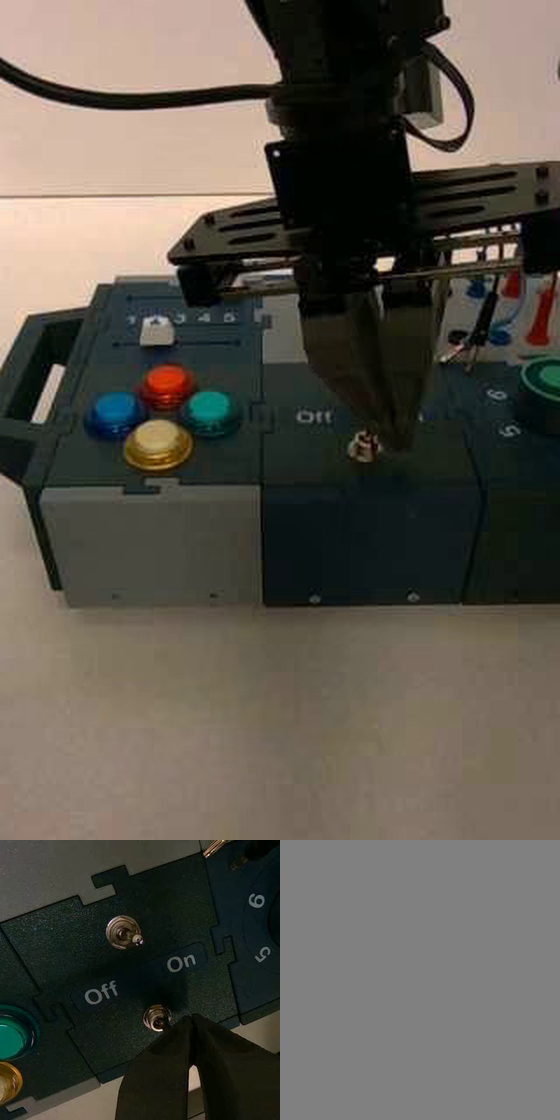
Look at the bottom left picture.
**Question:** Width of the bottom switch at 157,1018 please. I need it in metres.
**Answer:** about 0.016 metres

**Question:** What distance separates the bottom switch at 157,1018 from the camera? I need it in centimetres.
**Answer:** about 14.6 centimetres

